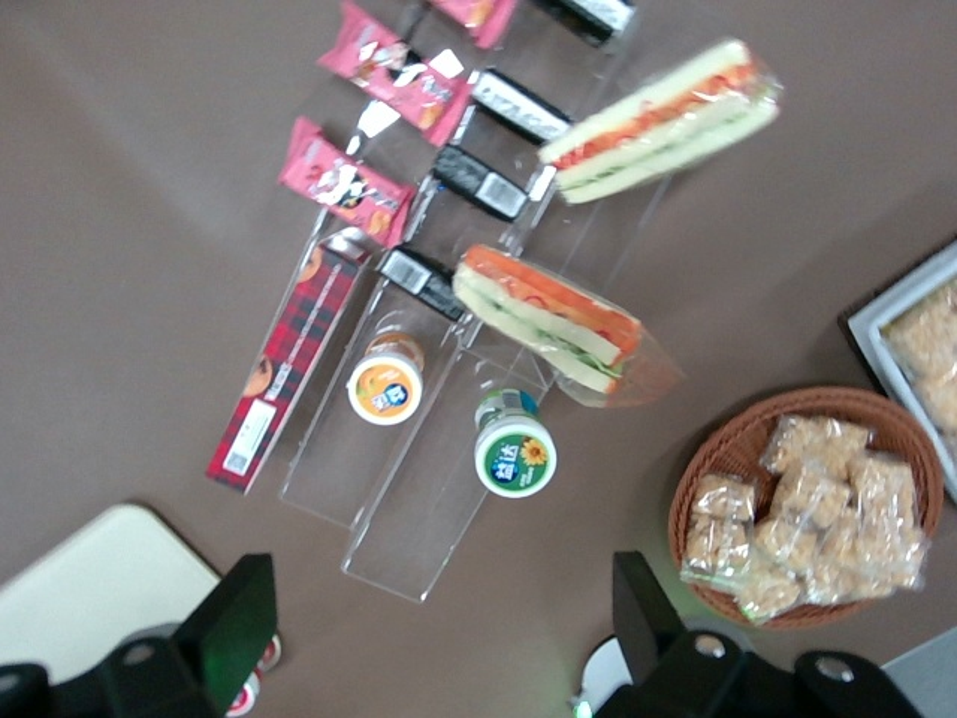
### Check the distance from my fingertips to the green-faced wedge sandwich at pixel (545, 320). Give it in centimetres.
around 24.2cm

